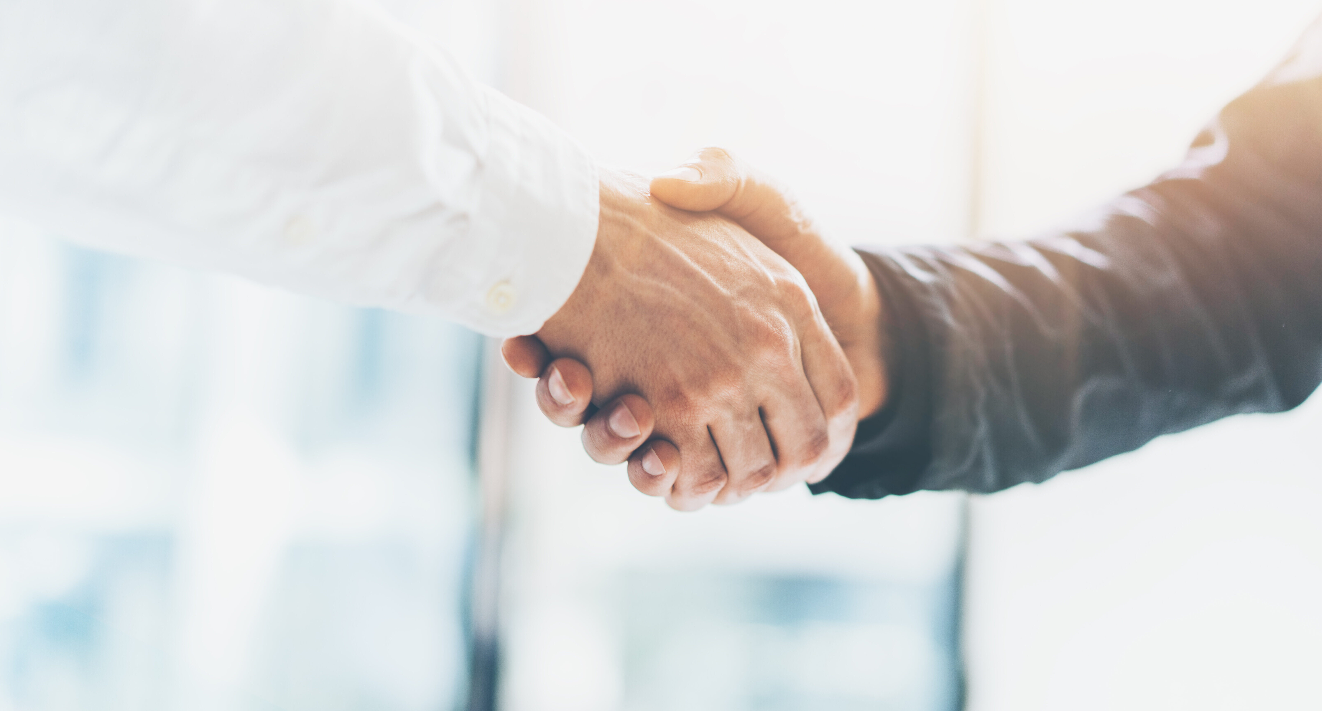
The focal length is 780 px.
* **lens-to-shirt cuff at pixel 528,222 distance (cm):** 30
